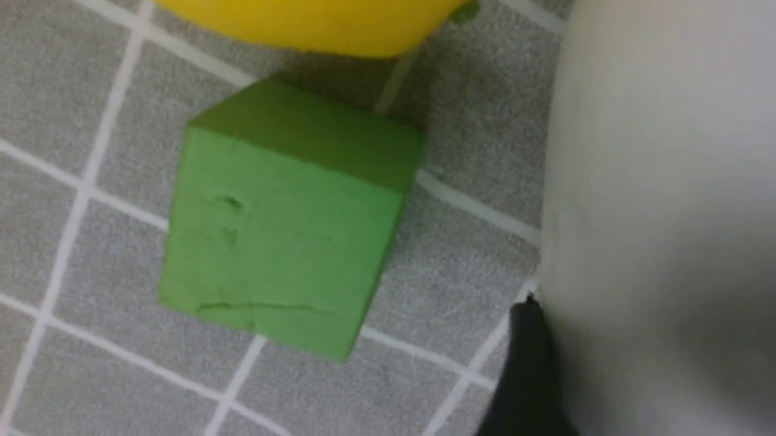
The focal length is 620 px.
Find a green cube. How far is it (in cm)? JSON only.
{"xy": [299, 165], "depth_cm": 9.8}
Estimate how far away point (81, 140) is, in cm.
13.7
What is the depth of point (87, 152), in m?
0.138
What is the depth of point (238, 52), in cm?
12.7
